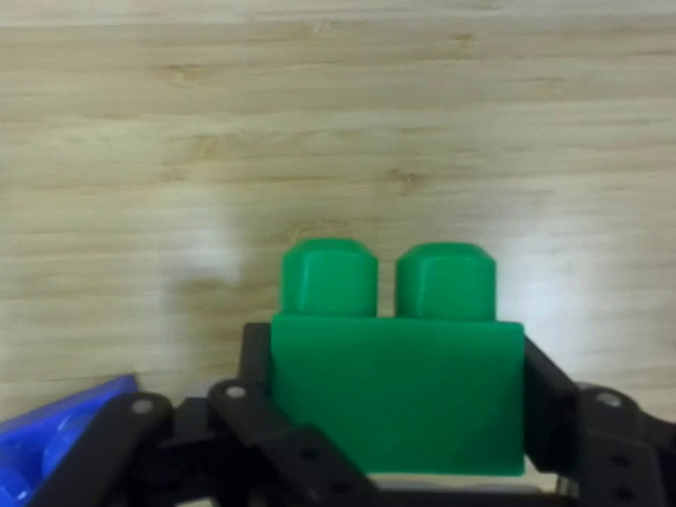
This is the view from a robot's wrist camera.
Measured across, the green block at x=405, y=384 comes to 6.2 centimetres.
The scene depth at the green block at x=405, y=384 is 14.1 centimetres.
